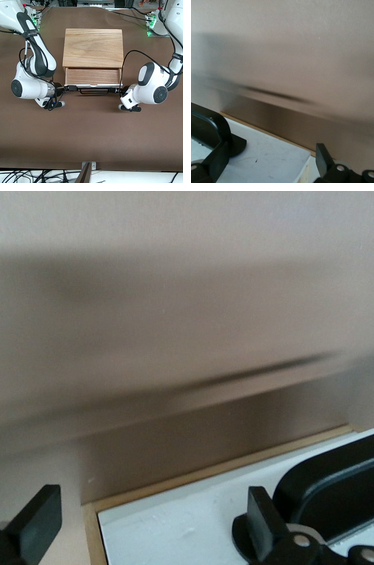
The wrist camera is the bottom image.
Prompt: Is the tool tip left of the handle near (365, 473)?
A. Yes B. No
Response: A. Yes

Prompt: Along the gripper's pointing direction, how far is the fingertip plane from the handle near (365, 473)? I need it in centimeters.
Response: 1.4 cm

